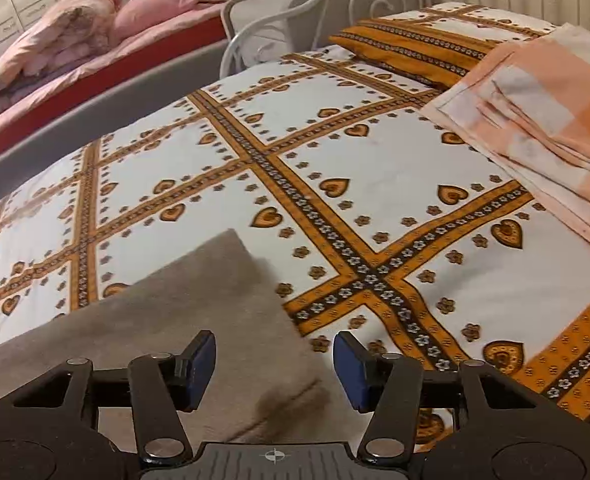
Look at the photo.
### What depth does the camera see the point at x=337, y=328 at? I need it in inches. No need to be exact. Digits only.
9

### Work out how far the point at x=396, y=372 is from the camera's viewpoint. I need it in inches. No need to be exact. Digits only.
3

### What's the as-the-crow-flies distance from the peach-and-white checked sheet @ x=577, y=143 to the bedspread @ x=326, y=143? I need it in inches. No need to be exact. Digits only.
10

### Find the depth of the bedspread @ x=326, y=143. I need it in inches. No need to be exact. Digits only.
15

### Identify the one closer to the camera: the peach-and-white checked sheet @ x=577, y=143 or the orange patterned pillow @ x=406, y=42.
peach-and-white checked sheet

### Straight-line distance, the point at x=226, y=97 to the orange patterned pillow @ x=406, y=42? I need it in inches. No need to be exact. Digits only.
12

